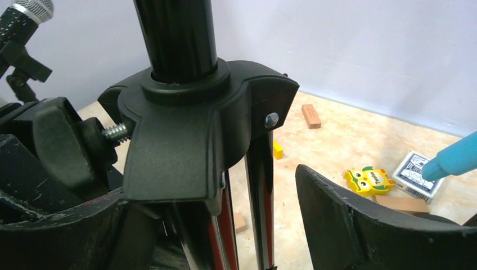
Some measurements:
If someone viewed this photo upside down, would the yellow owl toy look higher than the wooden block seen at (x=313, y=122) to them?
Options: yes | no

yes

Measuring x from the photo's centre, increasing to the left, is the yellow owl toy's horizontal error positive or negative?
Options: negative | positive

negative

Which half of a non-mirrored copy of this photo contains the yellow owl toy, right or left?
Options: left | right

right

